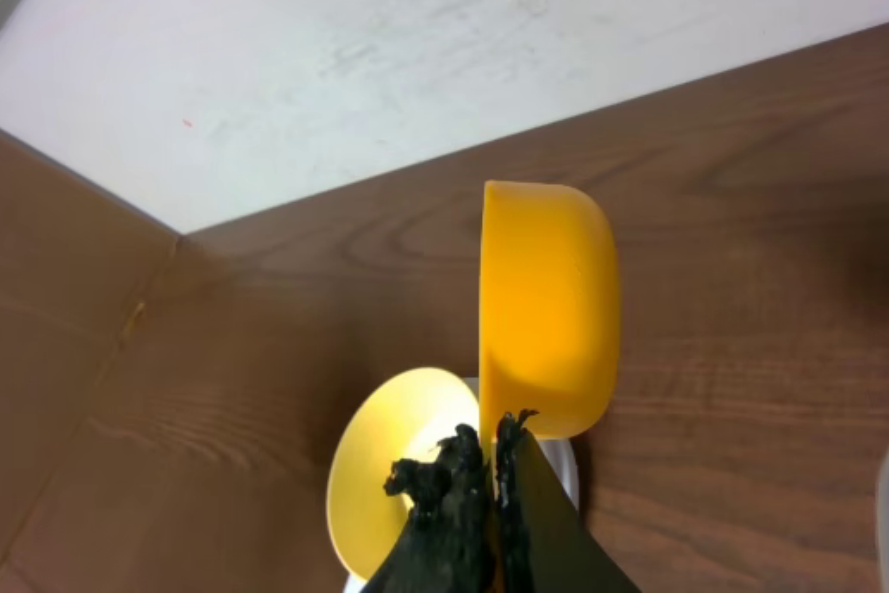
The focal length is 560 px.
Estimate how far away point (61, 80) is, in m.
0.675
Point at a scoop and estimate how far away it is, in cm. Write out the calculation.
Pixel: (550, 285)
Edge pixels: (549, 185), (549, 438)
Span in pixels = 438 - 185 = 253 px
True span ~ 5.5 cm
Distance from the camera = focal length * true span / span in pixels = 560 * 5.5 / 253 = 12.2 cm
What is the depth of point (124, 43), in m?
0.584
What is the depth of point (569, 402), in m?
0.111
